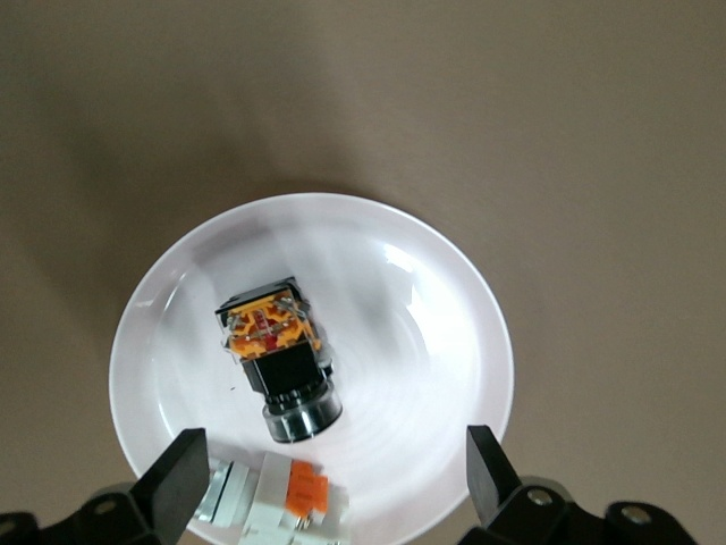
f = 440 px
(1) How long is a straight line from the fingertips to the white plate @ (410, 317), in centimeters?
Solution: approximately 6.8 centimeters
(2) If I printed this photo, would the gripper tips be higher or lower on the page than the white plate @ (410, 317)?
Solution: lower
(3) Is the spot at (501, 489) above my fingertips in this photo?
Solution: no
